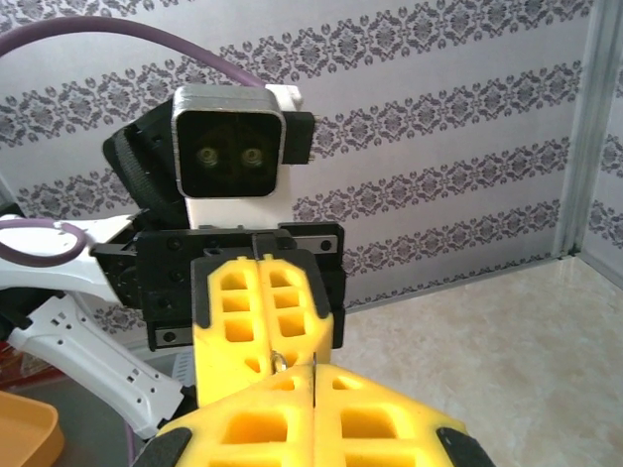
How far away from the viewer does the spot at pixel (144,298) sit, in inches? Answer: approx. 7.1 inches
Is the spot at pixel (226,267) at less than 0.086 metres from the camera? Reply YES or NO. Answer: NO
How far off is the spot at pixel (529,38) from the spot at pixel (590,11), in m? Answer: approx. 0.104 metres
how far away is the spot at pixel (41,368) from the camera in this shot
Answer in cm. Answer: approx. 77.7 centimetres
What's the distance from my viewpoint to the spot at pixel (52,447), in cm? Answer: approx. 59.5 centimetres
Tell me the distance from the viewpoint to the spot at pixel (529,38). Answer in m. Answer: approx. 0.635 metres
